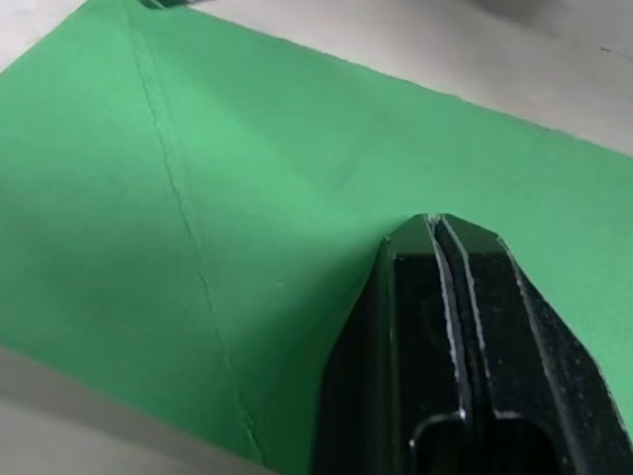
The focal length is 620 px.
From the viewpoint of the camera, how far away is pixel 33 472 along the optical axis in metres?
0.090

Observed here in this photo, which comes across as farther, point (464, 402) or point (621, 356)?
point (621, 356)

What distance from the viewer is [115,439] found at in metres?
0.090

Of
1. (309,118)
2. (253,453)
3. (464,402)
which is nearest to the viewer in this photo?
(464,402)

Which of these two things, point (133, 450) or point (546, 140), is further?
point (546, 140)

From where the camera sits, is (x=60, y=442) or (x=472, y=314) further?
(x=60, y=442)

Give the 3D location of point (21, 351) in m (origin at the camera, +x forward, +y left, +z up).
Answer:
(0.095, 0.043, -0.016)

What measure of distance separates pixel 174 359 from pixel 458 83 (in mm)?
75

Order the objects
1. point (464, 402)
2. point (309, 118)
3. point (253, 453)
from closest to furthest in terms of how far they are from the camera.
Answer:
point (464, 402) → point (253, 453) → point (309, 118)

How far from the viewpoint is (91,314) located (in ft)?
0.311

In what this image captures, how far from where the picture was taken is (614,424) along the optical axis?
60 mm

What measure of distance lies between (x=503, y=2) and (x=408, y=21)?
2.3 centimetres

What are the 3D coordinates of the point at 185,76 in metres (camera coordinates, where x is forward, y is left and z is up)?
(0.115, 0.024, 0.030)

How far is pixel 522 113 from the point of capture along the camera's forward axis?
0.118 metres

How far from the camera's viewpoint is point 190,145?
0.109m

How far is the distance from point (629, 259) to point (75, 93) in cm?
10.1

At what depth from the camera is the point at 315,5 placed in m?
0.131

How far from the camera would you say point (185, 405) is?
0.090 metres

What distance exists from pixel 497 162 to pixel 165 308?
6.1 cm

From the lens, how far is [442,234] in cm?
8.6

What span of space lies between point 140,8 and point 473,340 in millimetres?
100

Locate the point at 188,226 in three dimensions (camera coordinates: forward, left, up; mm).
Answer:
(102, 20, 2)
